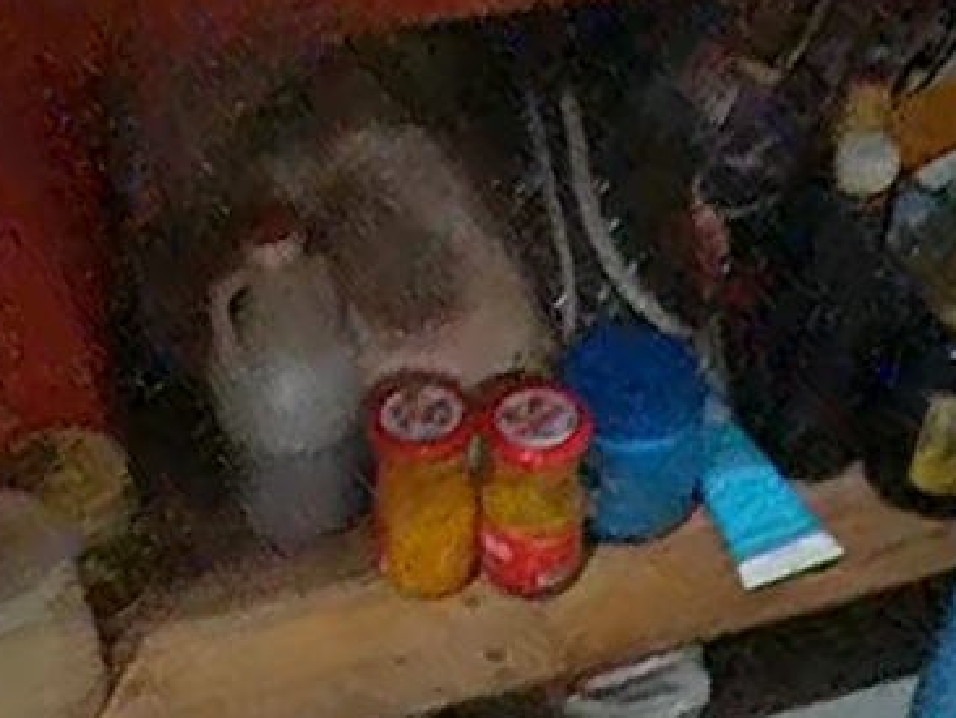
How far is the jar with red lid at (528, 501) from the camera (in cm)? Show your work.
Opposite edges: (537, 376), (530, 599)
True size ≈ 12.6 cm
Size in pixels = √((537 - 530)² + (599 - 376)²) = 223 px
Focal length ≈ 1480 px
Distance = focal length · true size / size in pixels = 1480 · 12.6 / 223 = 83.6 cm
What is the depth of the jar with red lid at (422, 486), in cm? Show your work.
Opposite edges: (420, 372), (425, 599)
True size ≈ 13.0 cm
Size in pixels = √((425 - 420)² + (599 - 372)²) = 227 px
Distance = focal length · true size / size in pixels = 1480 · 13.0 / 227 = 84.8 cm
